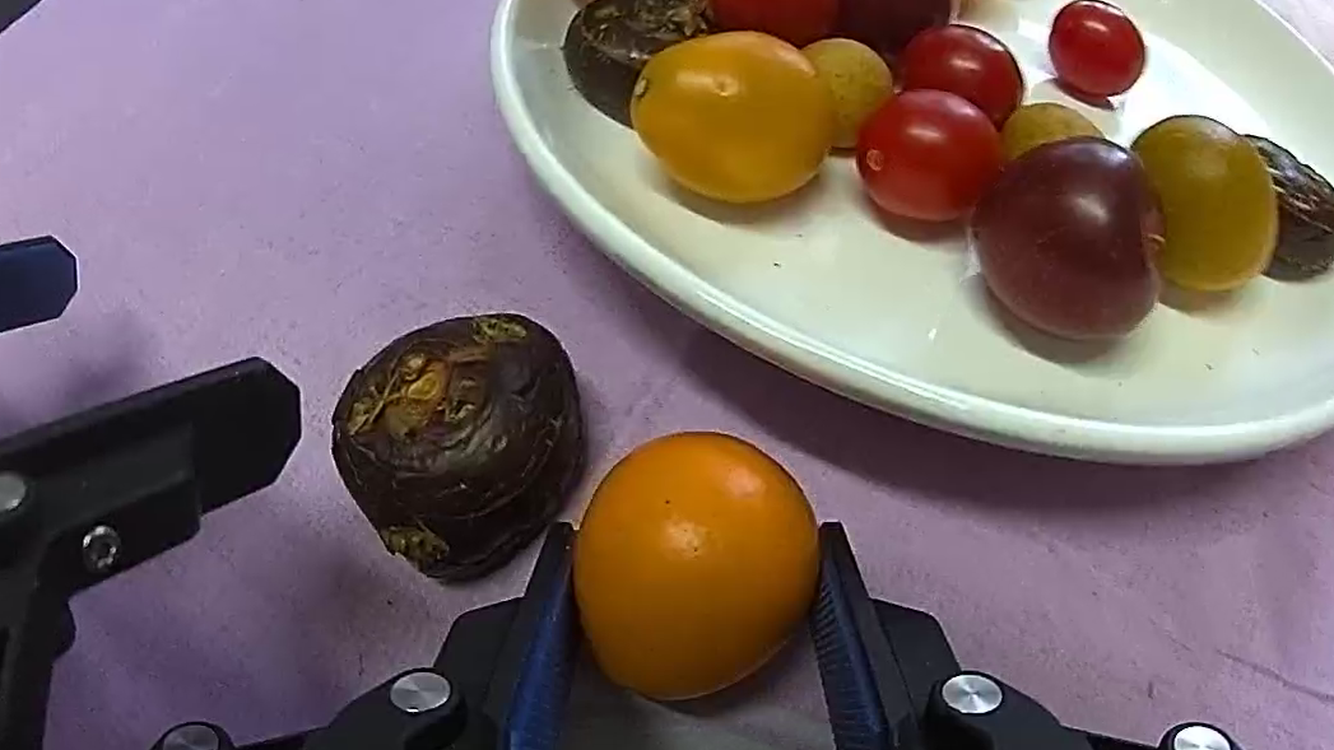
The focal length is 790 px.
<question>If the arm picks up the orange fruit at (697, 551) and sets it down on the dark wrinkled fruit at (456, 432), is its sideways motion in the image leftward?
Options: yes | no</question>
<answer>yes</answer>
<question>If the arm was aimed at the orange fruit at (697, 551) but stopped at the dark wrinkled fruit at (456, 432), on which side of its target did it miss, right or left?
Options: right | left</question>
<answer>left</answer>
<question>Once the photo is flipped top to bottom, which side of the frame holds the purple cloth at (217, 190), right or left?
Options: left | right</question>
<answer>left</answer>
